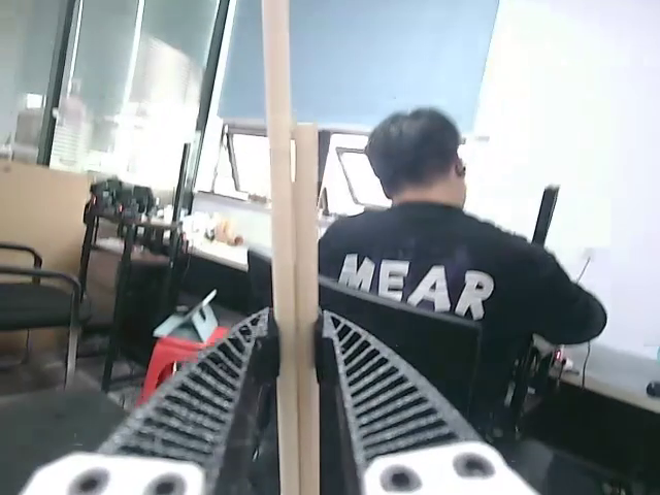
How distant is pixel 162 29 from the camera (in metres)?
2.444

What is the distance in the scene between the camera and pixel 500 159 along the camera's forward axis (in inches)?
62.95

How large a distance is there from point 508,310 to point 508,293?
27 millimetres

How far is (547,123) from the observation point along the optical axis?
1535 millimetres

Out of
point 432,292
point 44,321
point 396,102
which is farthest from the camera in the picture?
point 396,102

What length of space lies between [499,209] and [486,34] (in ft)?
2.068

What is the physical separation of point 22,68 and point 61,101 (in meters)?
0.205

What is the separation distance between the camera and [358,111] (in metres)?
1.909

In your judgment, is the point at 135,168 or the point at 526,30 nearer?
the point at 526,30

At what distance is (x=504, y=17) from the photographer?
159.8 centimetres

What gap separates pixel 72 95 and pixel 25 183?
2.377 ft

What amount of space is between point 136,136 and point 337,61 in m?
1.144

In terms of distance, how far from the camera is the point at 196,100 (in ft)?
7.824

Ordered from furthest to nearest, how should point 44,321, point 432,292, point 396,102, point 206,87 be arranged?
point 206,87
point 396,102
point 44,321
point 432,292

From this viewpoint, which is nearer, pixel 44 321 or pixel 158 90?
pixel 44 321

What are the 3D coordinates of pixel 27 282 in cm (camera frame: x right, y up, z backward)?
(-100.2, -14.0, -158.8)

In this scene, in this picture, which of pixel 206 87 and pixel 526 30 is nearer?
pixel 526 30

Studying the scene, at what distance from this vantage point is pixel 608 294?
1.426 m

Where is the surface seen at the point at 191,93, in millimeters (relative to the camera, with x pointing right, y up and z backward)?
(-677, 752, -2397)

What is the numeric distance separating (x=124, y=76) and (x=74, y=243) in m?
1.026

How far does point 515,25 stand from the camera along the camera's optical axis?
1.582 m

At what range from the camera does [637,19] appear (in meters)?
1.406

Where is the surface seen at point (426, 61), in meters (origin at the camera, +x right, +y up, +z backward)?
(0.387, 0.678, -1.776)
